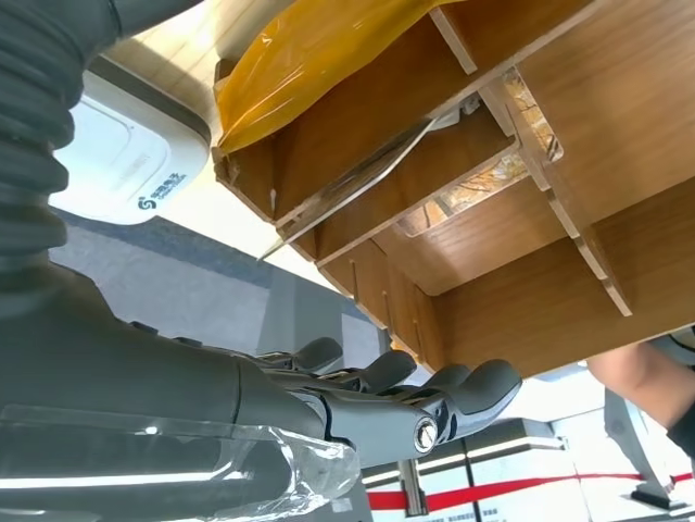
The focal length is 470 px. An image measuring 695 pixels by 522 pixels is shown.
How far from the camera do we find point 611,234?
22.0cm

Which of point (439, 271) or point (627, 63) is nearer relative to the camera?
point (627, 63)

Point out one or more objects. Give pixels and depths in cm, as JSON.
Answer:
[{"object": "box", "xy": [678, 250], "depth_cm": 19.7}]

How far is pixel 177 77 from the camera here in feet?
0.76

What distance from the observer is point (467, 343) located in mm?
250

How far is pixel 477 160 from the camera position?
0.17 meters

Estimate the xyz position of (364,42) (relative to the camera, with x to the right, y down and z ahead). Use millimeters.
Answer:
(5, -68, 145)

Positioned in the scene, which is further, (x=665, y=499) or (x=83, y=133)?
(x=665, y=499)

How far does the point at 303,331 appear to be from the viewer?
1.32 m

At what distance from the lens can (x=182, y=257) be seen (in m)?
1.71

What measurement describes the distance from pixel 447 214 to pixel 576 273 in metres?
0.07

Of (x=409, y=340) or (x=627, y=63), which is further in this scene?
(x=409, y=340)

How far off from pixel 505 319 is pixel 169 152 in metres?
0.19

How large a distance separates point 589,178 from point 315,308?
121.3 centimetres

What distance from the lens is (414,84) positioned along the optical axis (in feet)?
0.55

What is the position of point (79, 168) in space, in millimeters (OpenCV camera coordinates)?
(-129, -45, 233)

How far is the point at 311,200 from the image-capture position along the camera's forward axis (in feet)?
0.62

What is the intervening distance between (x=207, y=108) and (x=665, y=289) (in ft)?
0.77
